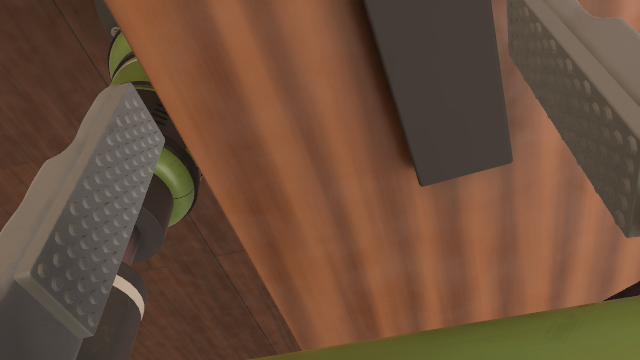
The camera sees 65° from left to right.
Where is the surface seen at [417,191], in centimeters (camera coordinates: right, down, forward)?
(6.3, 0.7, 32.8)

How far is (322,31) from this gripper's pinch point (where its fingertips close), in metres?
0.121

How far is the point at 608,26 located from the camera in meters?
0.098

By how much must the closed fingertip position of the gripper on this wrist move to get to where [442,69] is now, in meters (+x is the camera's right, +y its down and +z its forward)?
(0.062, -0.023, 0.108)

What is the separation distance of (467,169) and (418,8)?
104mm

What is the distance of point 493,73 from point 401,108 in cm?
4.8

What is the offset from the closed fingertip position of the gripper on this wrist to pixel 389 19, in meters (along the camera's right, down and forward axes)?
(0.033, -0.043, 0.090)

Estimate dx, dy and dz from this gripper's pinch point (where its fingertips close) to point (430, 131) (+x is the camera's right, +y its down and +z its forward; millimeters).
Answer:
(61, 5, 132)

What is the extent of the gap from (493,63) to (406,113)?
49 mm

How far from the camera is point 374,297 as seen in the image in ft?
1.318

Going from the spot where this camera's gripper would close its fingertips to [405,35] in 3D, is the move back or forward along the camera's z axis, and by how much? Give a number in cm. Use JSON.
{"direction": "forward", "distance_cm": 9.6}

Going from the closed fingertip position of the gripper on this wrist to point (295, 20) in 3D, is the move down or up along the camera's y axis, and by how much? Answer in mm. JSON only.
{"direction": "up", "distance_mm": 48}

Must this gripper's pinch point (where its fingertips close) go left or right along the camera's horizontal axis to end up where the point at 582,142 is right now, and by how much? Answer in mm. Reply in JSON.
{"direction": "right", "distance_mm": 52}

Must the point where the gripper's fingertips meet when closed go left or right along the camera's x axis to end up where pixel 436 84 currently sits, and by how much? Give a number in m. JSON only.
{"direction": "right", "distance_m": 0.060}

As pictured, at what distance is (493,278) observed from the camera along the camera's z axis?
38.8 centimetres

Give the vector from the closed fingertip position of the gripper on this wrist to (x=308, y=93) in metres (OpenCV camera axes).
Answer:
(-0.006, -0.016, 0.136)

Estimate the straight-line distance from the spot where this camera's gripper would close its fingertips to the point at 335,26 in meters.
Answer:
0.120

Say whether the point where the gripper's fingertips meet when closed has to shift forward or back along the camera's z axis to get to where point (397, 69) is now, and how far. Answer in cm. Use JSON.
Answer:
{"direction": "forward", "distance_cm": 10.7}

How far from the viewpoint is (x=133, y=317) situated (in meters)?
0.463

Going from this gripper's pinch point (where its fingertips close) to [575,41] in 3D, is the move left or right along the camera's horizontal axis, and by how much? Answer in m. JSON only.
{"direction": "right", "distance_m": 0.051}
